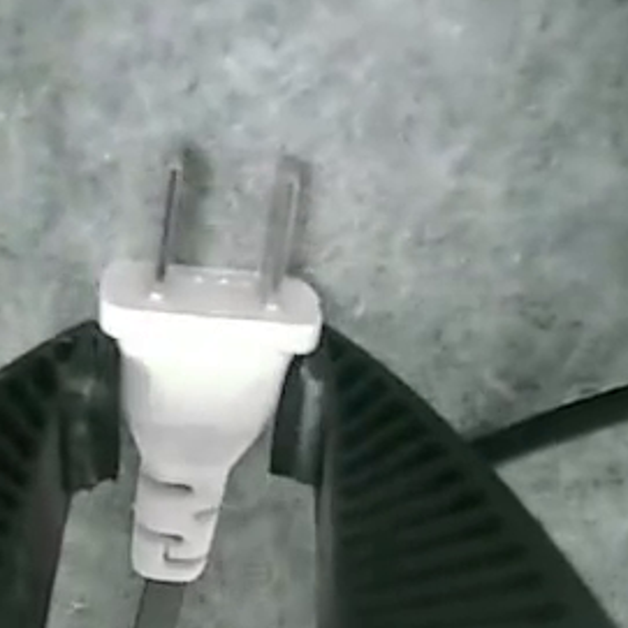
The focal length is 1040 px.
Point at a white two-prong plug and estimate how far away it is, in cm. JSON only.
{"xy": [209, 339], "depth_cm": 11.4}
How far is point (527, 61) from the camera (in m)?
0.112
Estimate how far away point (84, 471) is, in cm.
11.3
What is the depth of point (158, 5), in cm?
10.7
